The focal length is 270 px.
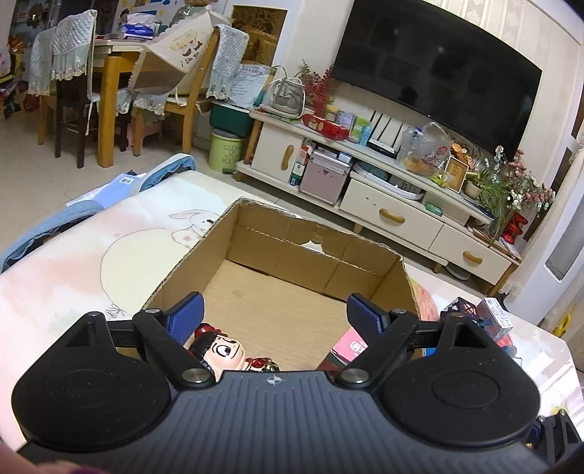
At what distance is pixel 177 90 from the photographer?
49.32 inches

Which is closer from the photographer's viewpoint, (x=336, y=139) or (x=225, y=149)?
(x=336, y=139)

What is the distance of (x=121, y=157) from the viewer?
1385 millimetres

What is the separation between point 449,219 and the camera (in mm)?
1114

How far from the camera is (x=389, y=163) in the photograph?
1151 millimetres

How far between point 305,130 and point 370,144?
359 millimetres

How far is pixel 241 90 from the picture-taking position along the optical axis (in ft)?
4.669

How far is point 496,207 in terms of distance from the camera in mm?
1019

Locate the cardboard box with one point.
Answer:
[313, 251]

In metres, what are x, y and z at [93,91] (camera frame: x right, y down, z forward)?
(-1.033, -0.794, 1.128)

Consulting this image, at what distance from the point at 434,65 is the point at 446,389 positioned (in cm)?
149.5

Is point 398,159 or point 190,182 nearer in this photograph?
point 190,182

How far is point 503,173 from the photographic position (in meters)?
1.026

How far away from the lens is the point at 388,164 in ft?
3.767

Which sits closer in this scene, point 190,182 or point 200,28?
point 190,182

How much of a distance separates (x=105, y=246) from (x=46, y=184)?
3.955 feet

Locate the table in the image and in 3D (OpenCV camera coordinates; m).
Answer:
(73, 263), at (-0.245, 0.038, 0.260)

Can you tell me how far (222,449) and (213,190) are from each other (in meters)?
0.455

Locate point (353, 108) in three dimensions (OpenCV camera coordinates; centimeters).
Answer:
(41.4, -67.0, 133.6)
